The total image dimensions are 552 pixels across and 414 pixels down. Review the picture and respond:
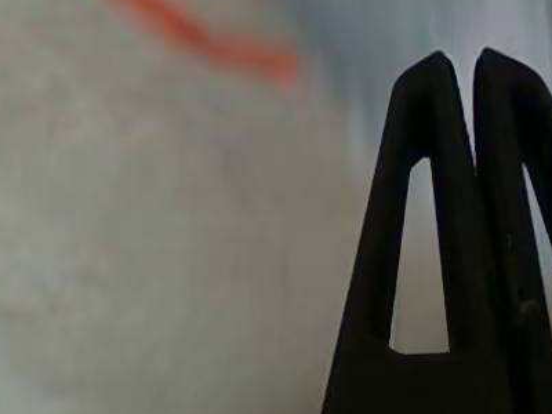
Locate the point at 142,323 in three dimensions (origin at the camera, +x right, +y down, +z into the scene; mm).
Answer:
(-81, 71, 581)

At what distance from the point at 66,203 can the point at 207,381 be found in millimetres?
161

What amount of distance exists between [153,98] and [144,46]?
3.1cm

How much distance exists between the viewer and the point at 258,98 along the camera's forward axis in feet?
1.622

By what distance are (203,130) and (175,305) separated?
12.6cm

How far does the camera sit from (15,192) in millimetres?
519

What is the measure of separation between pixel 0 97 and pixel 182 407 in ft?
0.822

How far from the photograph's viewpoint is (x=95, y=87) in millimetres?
482

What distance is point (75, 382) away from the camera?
0.608m

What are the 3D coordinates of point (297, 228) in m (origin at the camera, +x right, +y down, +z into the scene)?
(0.013, 0.012, 0.547)

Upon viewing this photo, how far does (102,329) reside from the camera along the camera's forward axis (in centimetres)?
58.2

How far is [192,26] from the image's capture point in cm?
46.5

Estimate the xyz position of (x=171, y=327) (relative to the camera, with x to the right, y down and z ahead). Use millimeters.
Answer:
(-64, 74, 583)

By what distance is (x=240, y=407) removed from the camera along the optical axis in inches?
24.57

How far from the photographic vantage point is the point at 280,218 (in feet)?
1.778

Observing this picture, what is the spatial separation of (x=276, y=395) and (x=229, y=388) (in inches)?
1.25

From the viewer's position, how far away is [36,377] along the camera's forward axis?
0.603 meters

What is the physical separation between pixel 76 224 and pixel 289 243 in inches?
4.85
